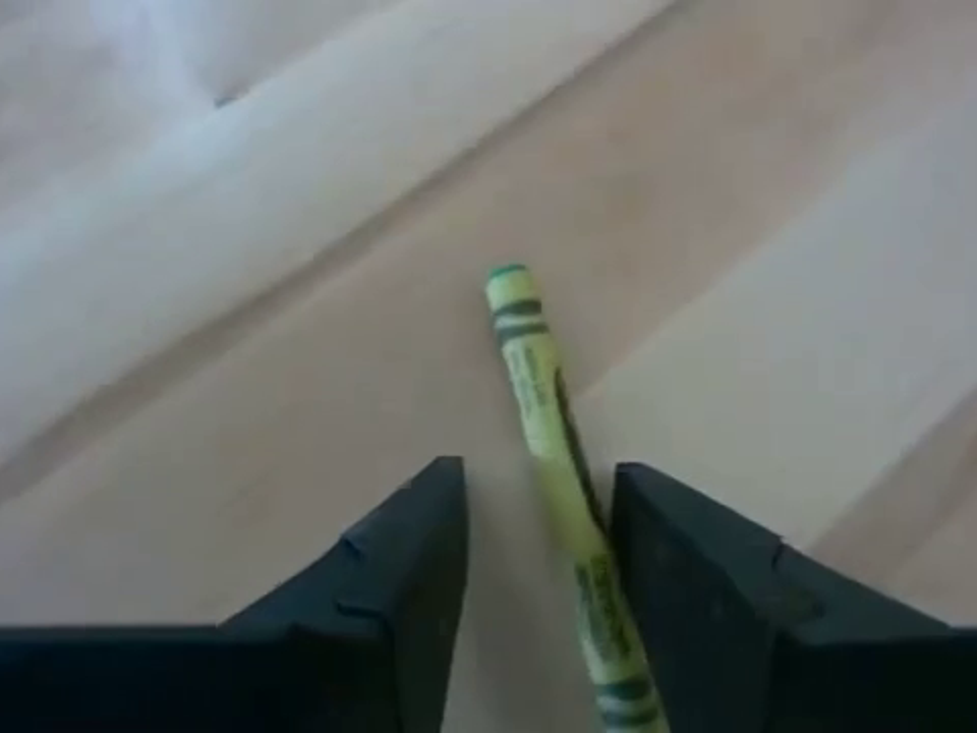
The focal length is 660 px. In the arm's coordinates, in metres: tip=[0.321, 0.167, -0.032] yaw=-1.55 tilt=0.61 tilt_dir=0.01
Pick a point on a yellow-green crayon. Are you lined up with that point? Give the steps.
Yellow-green crayon: pixel (542, 430)
Going straight down, the gripper lands at: (542, 487)
Gap right in the picture ≈ -0.003 m
Gap up in the picture ≈ 0.005 m
Picture right, in the arm's axes = (cos(yaw), sin(yaw)) = (cos(-1.55), sin(-1.55)) = (0.021, -1.000)
Picture up, in the arm's axes = (-sin(yaw), cos(yaw)) = (1.000, 0.021)
Move = gap right · picture right + gap up · picture up = -0.003 · (0.021, -1.000) + 0.005 · (1.000, 0.021) = (0.005, 0.003) m
Target = tip + move = (0.321, 0.167) + (0.005, 0.003) = (0.326, 0.170) m
Distance to move = √(0.005² + 0.003²) = 0.006 m
Lined up (within 0.02 m)? 0.006 < 0.02, so yes
